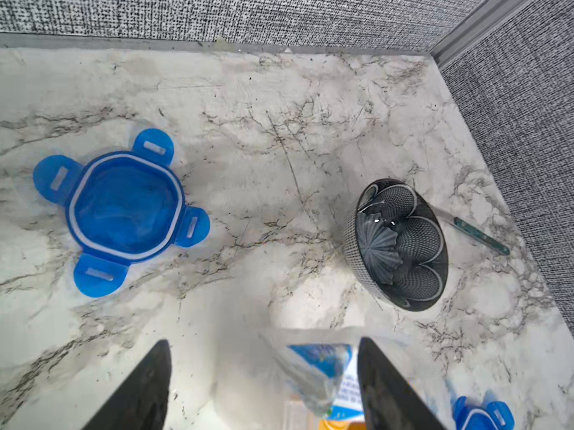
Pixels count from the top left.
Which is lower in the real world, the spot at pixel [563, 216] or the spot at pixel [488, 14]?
The spot at pixel [563, 216] is lower.
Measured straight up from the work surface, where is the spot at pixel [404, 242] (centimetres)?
It's 2.4 centimetres up.
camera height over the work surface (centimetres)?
It's 23.8 centimetres up.
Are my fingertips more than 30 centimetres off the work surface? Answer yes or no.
No
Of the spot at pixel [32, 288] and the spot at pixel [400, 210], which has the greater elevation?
It's the spot at pixel [400, 210].
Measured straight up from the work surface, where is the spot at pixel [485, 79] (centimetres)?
Its height is 2.4 centimetres.
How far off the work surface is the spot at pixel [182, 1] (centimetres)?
It's 2.1 centimetres up.
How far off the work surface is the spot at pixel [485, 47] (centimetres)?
It's 4.5 centimetres up.
